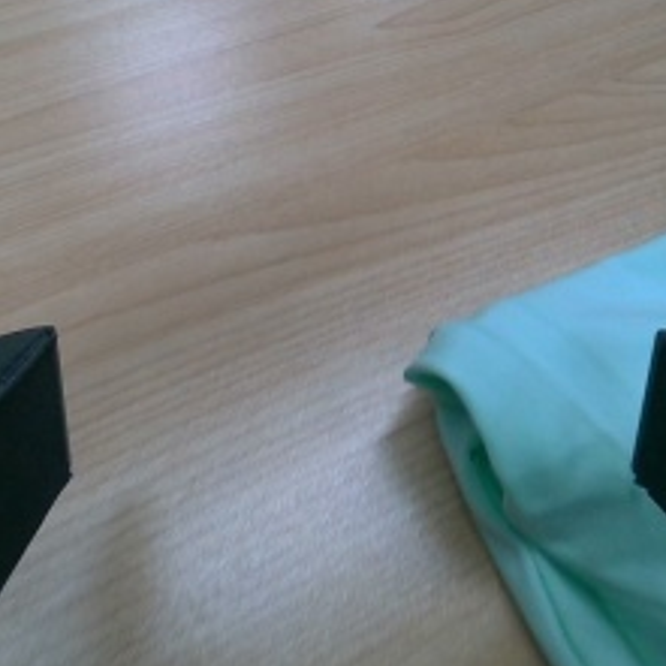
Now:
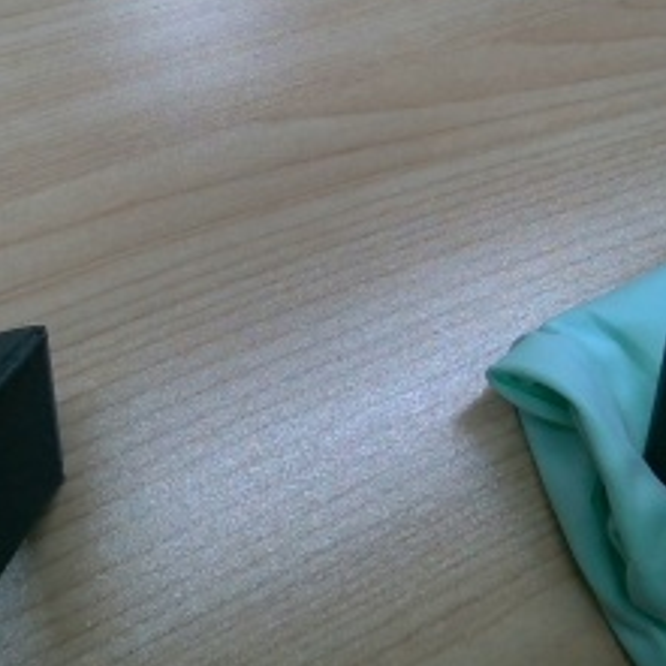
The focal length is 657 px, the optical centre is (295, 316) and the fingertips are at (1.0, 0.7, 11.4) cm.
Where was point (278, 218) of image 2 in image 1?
[219, 324]
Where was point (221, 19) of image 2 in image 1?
[172, 151]
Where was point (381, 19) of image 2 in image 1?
[307, 145]
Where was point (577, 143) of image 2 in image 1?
[472, 245]
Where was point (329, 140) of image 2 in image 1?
[263, 253]
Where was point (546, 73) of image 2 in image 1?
[446, 186]
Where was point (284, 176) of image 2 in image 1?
[224, 287]
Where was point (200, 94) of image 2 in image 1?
[153, 219]
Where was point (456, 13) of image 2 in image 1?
[372, 136]
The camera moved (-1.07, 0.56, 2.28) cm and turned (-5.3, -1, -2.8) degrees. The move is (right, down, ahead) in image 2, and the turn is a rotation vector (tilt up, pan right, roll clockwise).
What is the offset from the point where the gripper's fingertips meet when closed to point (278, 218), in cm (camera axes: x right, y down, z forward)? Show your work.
In image 1: (219, 324)
Lens distortion: small
Corrected for the turn = (219, 324) rotated by (5.3, 1, 2.8) degrees = (232, 260)
Parallax in x = 232 - 278 = -46 px
Pixels from centre = 232 - 295 = -63 px
Depth = (focal length × move right - pixels from centre × move ahead) / parallax = (657 × (-1.07) - (-63) × 2.28) / (-46) = (-702.99 - (-143.64)) / (-46) = -559.35 / (-46) = 12.2 cm
Right of the camera = (x - centre x) × depth / focal length = (278 - 295) × 12.2 / 657 = -0.3 cm
Down from the camera = (y - centre y) × depth / focal length = (218 - 316) × 12.2 / 657 = -1.8 cm
From the fingertips = (right, down, depth) - fingertips = (-0.3, -1.8, 12.2) - (1.0, 0.7, 11.4) = (-1.3, -2.5, 0.8) cm
If I closed now, would that point be between the fingertips? no
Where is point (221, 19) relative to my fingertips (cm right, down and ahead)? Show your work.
In image 1: (172, 151)
Lens distortion: small
Corrected for the turn = (172, 151) rotated by (5.3, 1, 2.8) degrees = (190, 80)
Parallax in y = 80 - 19 = 61 px
Pixels from centre = 80 - 316 = -236 px
Depth = (focal length × move down - pixels from centre × move ahead) / parallax = (657 × 0.56 - (-236) × 2.28) / 61 = (367.92 - (-538.08)) / 61 = 906 / 61 = 14.9 cm
Right of the camera = (x - centre x) × depth / focal length = (221 - 295) × 14.9 / 657 = -1.7 cm
Down from the camera = (y - centre y) × depth / focal length = (19 - 316) × 14.9 / 657 = -6.7 cm
From the fingertips = (right, down, depth) - fingertips = (-1.7, -6.7, 14.9) - (1.0, 0.7, 11.4) = (-2.7, -7.4, 3.5) cm
If I closed now, would that point be between the fingertips? no
